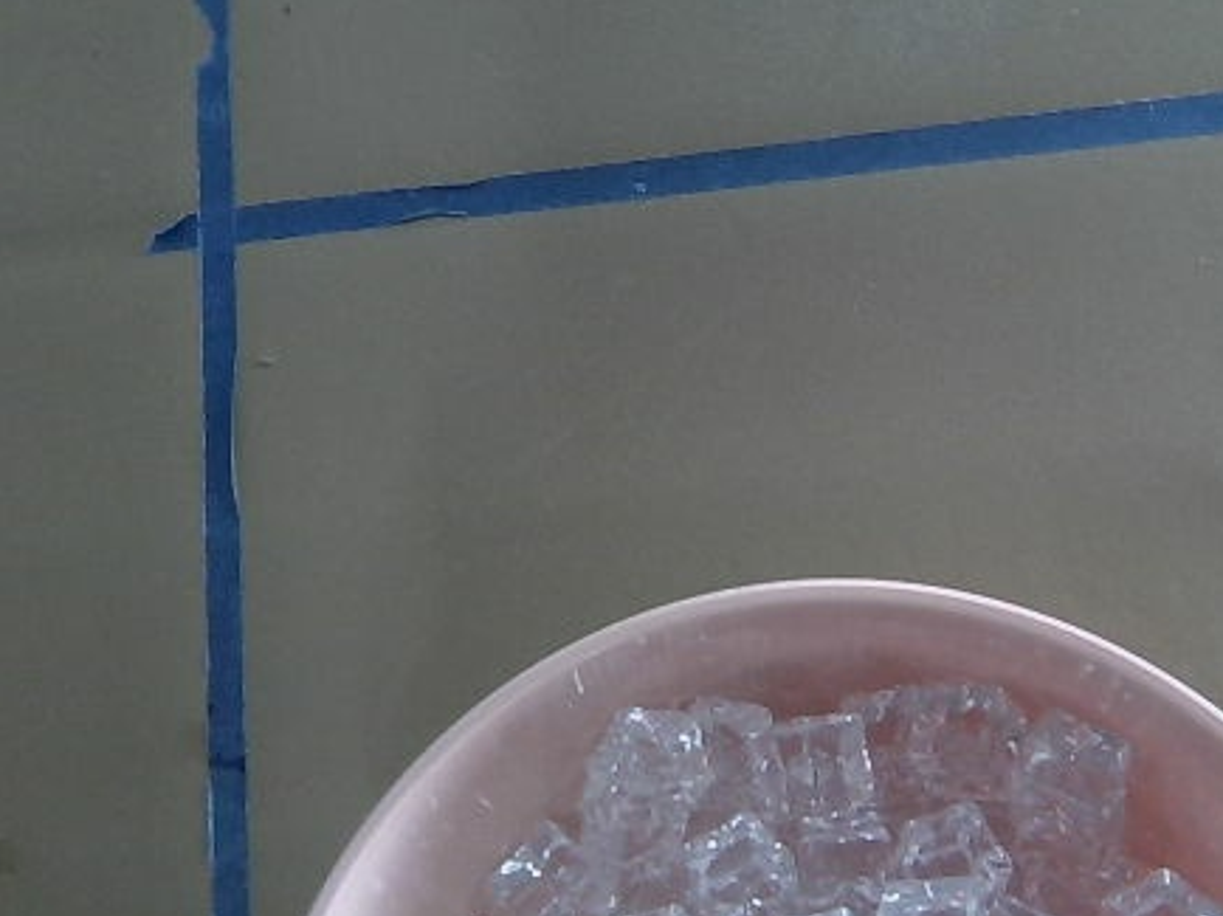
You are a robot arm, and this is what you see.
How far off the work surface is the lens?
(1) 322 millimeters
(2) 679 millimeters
(1)
